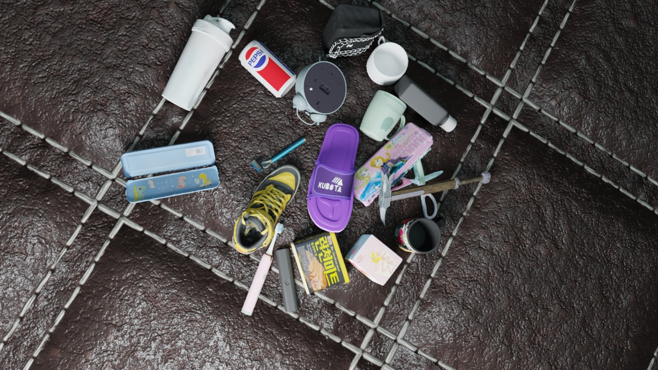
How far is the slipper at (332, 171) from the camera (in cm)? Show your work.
Opposite edges: (338, 123), (329, 232)
Actual size parallel to the image plane ≈ 25.1 cm
Apparent size = √((338 - 329)² + (232 - 123)²) = 109 px
Focal length ≈ 470 px
Depth = focal length × actual size / apparent size = 470 × 25.1 / 109 = 108.2 cm
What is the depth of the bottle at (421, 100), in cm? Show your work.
Opposite edges: (396, 82), (453, 130)
Actual size parallel to the image plane ≈ 18.1 cm
Apparent size = √((453 - 396)² + (130 - 82)²) = 75 px
Depth = focal length × actual size / apparent size = 470 × 18.1 / 75 = 113.4 cm
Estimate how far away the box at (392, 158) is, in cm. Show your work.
Opposite edges: (355, 198), (425, 130)
Actual size parallel to the image plane ≈ 23.7 cm
Apparent size = √((425 - 355)² + (198 - 130)²) = 98 px
Depth = focal length × actual size / apparent size = 470 × 23.7 / 98 = 113.7 cm
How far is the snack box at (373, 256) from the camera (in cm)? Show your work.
Opposite edges: (354, 243), (392, 273)
Actual size parallel to the image plane ≈ 11.4 cm
Apparent size = √((392 - 354)² + (273 - 243)²) = 48 px
Depth = focal length × actual size / apparent size = 470 × 11.4 / 48 = 111.6 cm
